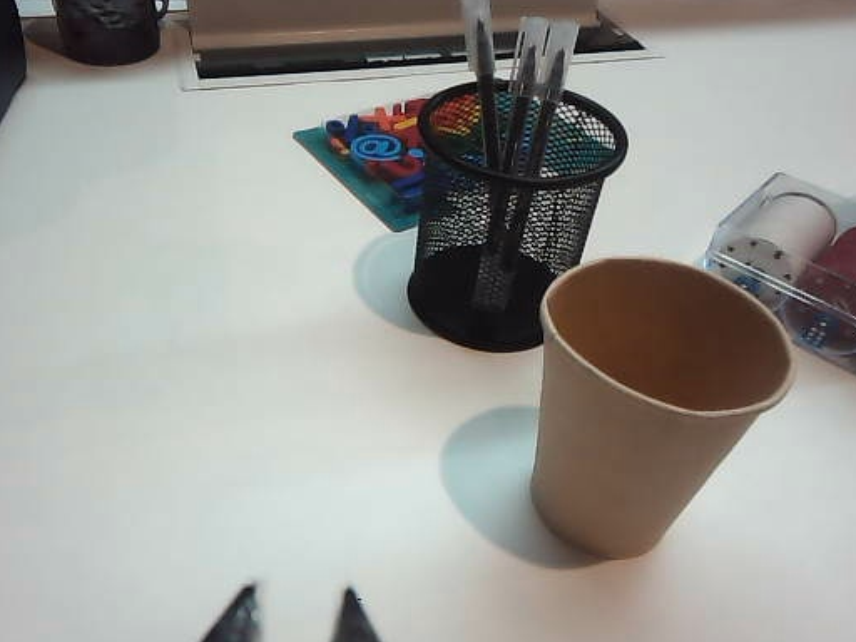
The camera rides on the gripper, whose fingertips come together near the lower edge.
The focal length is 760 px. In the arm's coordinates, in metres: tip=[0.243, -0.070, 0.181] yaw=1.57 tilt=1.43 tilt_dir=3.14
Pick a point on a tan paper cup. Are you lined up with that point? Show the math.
Tan paper cup: pixel (664, 361)
Going straight down, the gripper lands: below the image
Error right in the image ≈ 0.117 m
Error up in the image ≈ 0.165 m
Image right, in the arm's axes = (cos(yaw), sin(yaw)) = (cos(1.57), sin(1.57)) = (0.001, 1.000)
Image up, in the arm's axes = (-sin(yaw), cos(yaw)) = (-1.000, 0.001)
Move = error right × image right + error up × image up = 0.117 × (0.001, 1.000) + 0.165 × (-1.000, 0.001) = (-0.165, 0.117) m
New position = tip + move = (0.243, -0.070) + (-0.165, 0.117) = (0.078, 0.047) m
Length of the move = √((-0.165)² + 0.117²) = 0.202 m
Lined up (within 0.02 m)? 0.202 ≥ 0.02, so no
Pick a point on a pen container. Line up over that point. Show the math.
Pen container: pixel (500, 233)
Going straight down, the gripper lands: below the image
Error right in the image ≈ 0.061 m
Error up in the image ≈ 0.225 m
Image right, in the arm's axes = (cos(yaw), sin(yaw)) = (cos(1.57), sin(1.57)) = (0.001, 1.000)
Image up, in the arm's axes = (-sin(yaw), cos(yaw)) = (-1.000, 0.001)
Move = error right × image right + error up × image up = 0.061 × (0.001, 1.000) + 0.225 × (-1.000, 0.001) = (-0.225, 0.061) m
New position = tip + move = (0.243, -0.070) + (-0.225, 0.061) = (0.018, -0.009) m
Length of the move = √((-0.225)² + 0.061²) = 0.233 m
Lined up before moving (within 0.02 m)? 0.233 ≥ 0.02, so no
